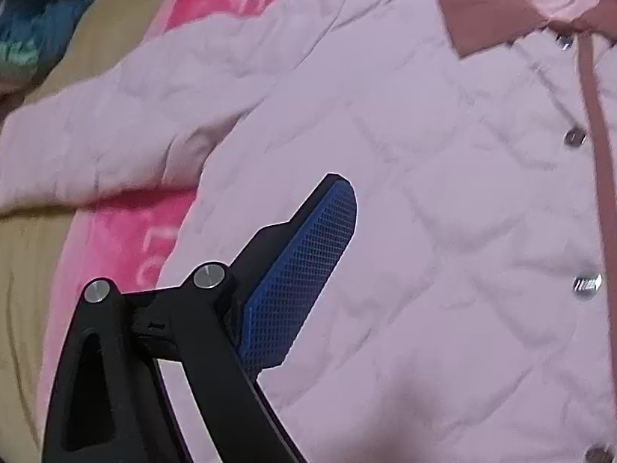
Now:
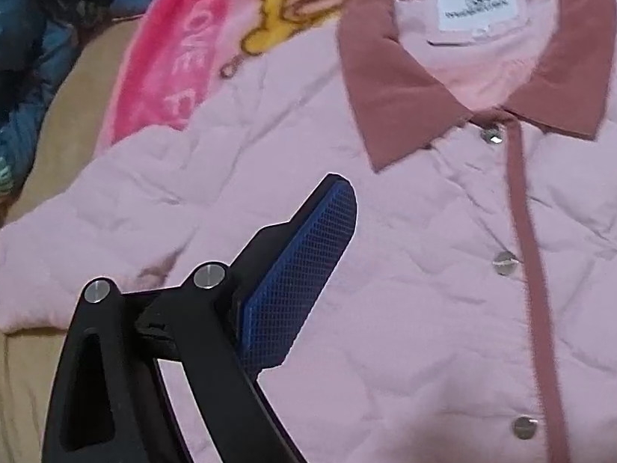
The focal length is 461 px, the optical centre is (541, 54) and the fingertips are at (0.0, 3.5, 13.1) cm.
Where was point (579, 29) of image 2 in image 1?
out of view
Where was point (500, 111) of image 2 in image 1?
[575, 23]
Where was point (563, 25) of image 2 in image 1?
out of view
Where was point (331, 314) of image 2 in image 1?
[403, 176]
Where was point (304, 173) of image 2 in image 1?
[385, 57]
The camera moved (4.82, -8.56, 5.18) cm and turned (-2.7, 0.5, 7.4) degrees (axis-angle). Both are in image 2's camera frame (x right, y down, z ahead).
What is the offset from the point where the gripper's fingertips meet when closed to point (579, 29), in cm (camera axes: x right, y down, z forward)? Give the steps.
Match in image 1: out of view, so can't triangulate
Depth by eye ≈ 34.3 cm
Right of the camera = (x − centre x) × depth ÷ focal length = (579 − 541) × 34.3 ÷ 461 = 2.8 cm
Down from the camera = (y − centre y) × depth ÷ focal length = (29 − 54) × 34.3 ÷ 461 = -1.9 cm
From the fingertips = (right, down, depth) − fingertips = (2.8, -1.9, 34.3) − (0.0, 3.5, 13.1) = (2.8, -5.4, 21.2) cm
Between the fingers? no
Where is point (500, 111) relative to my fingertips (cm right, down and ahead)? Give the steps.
Match in image 1: (575, 23)
Lens distortion: small
With the camera's turn undone = (575, 23) rotated by (2.7, -0.5, -7.4) degrees = (565, -3)
Disparity in y = -3 − 111 = -114 px
Pixels from centre = -3 − 54 = -57 px
Depth = (focal length × move down − pixels from centre × move ahead) ÷ disparity = (461 × (-8.56) − (-57) × 5.18) ÷ (-114) = (-3946.16 − (-295.26)) ÷ (-114) = -3650.9 ÷ (-114) = 32.0 cm
Right of the camera = (x − centre x) × depth ÷ focal length = (500 − 541) × 32.0 ÷ 461 = -2.8 cm
Down from the camera = (y − centre y) × depth ÷ focal length = (111 − 54) × 32.0 ÷ 461 = 4.0 cm
From the fingertips = (right, down, depth) − fingertips = (-2.8, 4.0, 32.0) − (0.0, 3.5, 13.1) = (-2.8, 0.5, 18.9) cm
Between the fingers? no
